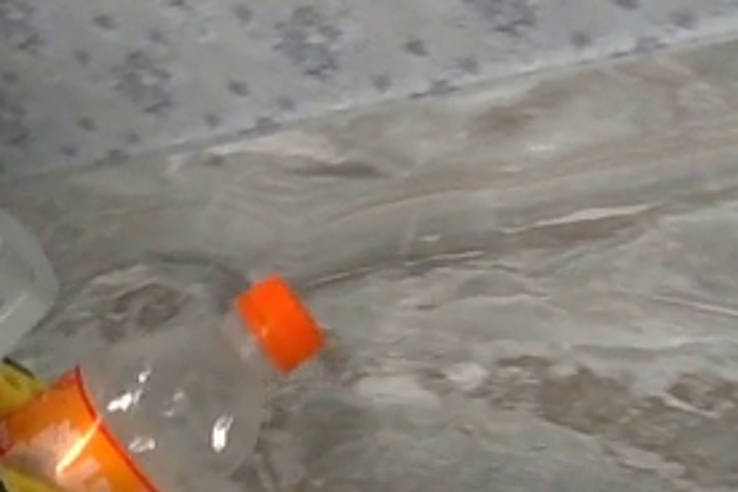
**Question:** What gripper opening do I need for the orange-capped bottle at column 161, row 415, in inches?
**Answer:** 2.0 in

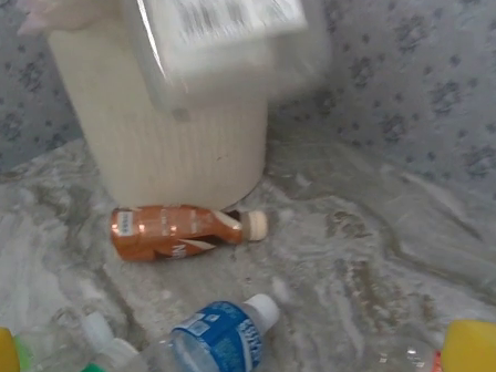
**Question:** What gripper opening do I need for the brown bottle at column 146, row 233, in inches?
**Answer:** 2.0 in

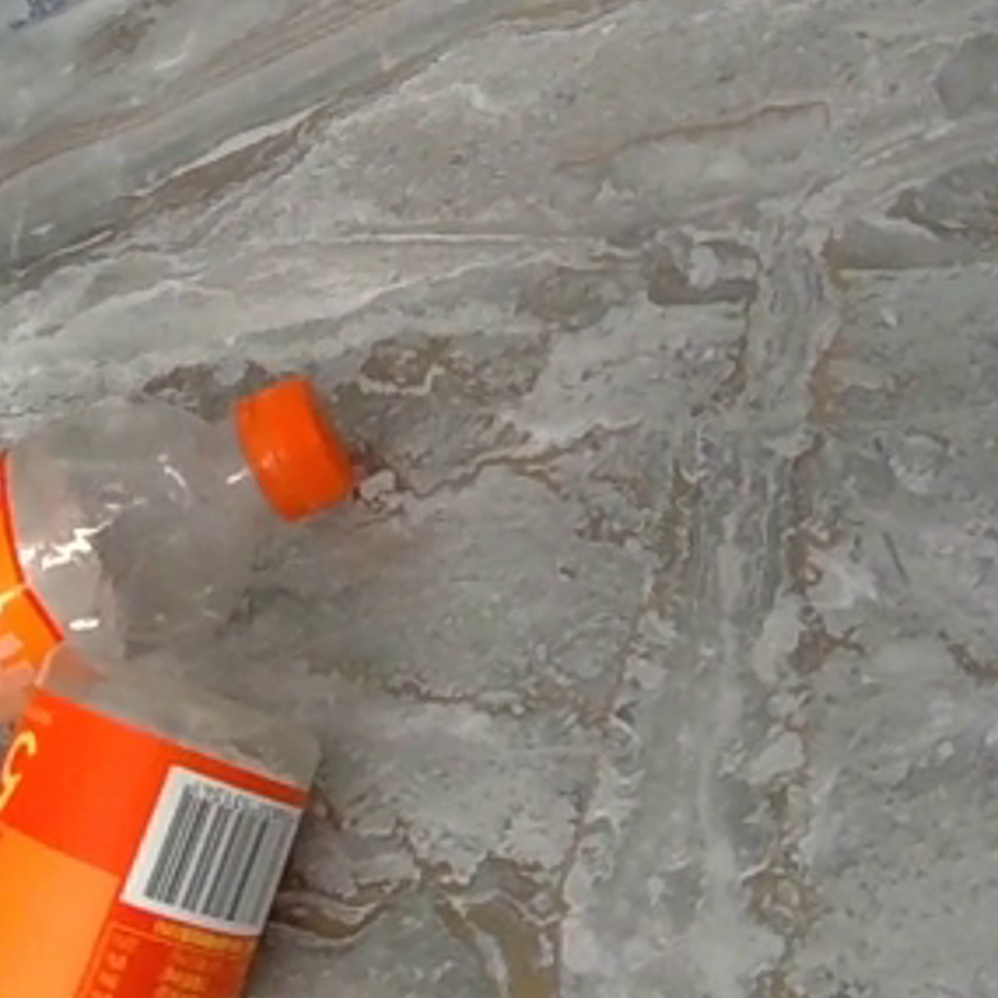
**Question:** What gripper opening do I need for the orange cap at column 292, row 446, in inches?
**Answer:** 0.7 in

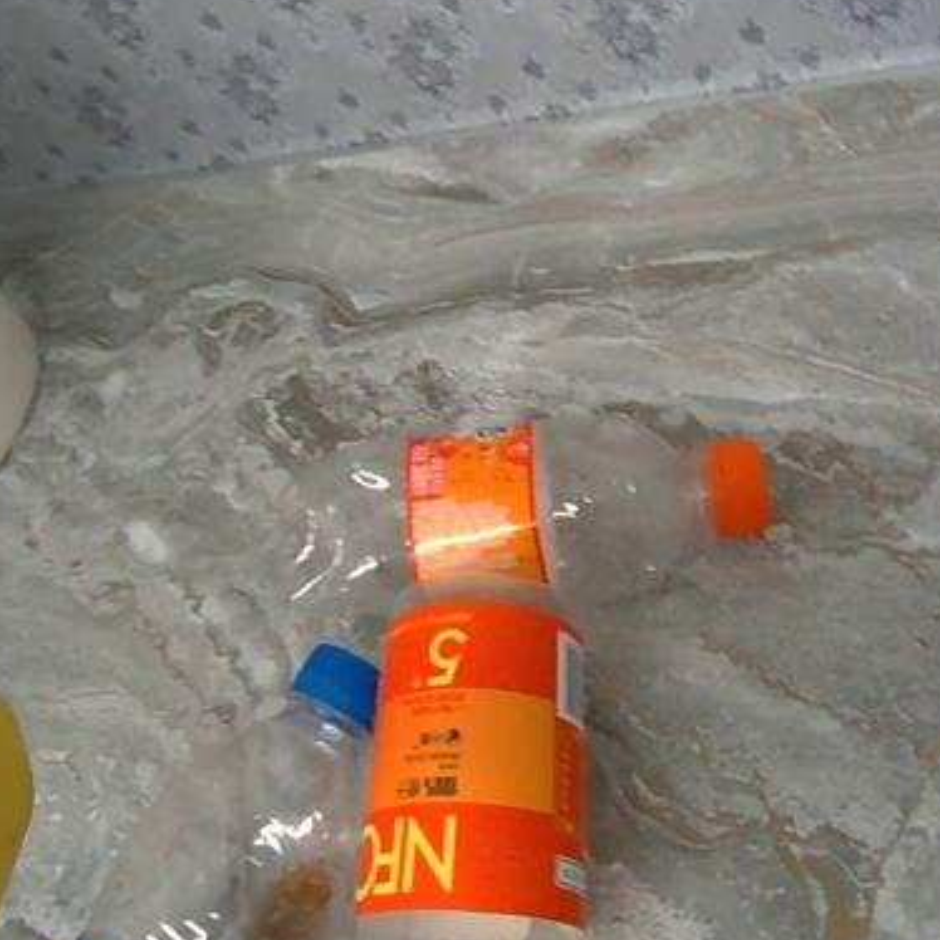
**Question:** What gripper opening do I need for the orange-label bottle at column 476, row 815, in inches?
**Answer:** 2.1 in

